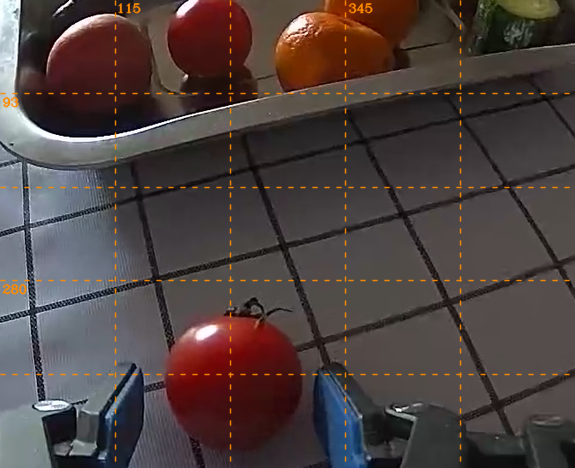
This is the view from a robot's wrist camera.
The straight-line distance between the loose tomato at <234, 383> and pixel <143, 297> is fifty-seven millimetres.
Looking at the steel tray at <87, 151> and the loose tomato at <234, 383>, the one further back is the steel tray.
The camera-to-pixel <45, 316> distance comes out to one hundred eighty-four millimetres.
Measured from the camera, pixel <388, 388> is one hundred sixty-nine millimetres away.
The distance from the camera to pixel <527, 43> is two hundred twenty-eight millimetres.
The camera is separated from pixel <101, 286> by one hundred ninety-one millimetres.
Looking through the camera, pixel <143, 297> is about one hundred eighty-eight millimetres away.
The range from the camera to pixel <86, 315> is one hundred eighty-four millimetres.
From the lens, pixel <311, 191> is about two hundred eleven millimetres away.
